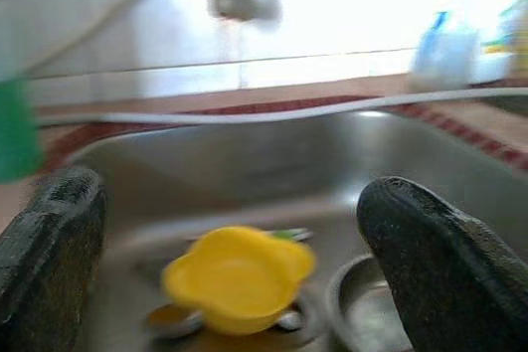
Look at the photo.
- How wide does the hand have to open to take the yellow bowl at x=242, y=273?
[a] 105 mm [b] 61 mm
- a
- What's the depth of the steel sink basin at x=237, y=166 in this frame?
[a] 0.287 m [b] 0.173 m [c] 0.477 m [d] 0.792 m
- c
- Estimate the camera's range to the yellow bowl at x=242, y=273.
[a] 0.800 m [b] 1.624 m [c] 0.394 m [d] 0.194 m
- c
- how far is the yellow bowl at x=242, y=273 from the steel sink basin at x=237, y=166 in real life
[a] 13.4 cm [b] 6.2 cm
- a
